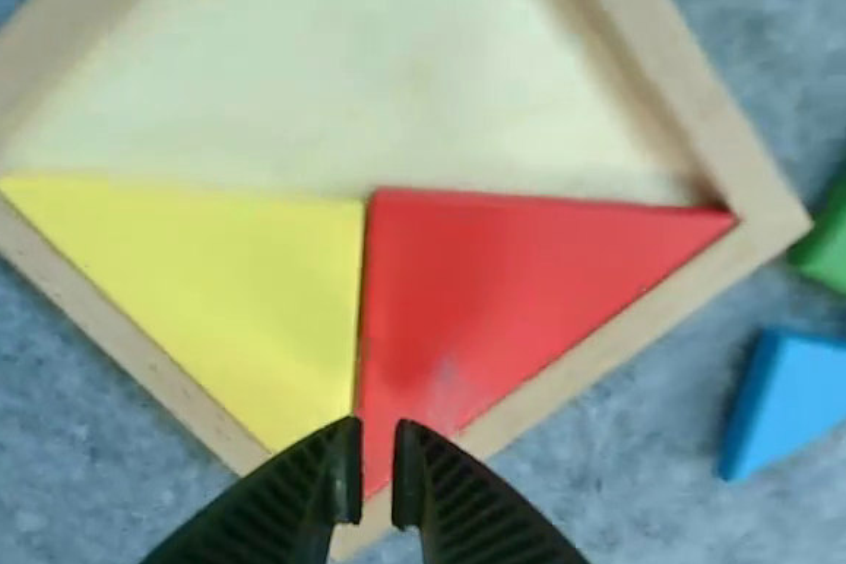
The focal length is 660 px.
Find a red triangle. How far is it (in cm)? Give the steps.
Position in the image: (484, 285)
Edge pixels: (429, 191), (552, 360)
Apparent size = sqrt((552 - 429)^2 + (360 - 191)^2) = 209 px
True size: about 4.2 cm
Depth = focal length * true size / apparent size = 660 * 4.2 / 209 = 13.3 cm
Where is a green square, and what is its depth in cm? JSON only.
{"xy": [824, 256], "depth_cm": 12.4}
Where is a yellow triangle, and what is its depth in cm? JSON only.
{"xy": [240, 281], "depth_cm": 12.6}
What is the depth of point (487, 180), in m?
0.127
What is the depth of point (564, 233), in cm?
12.3
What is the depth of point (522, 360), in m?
0.131
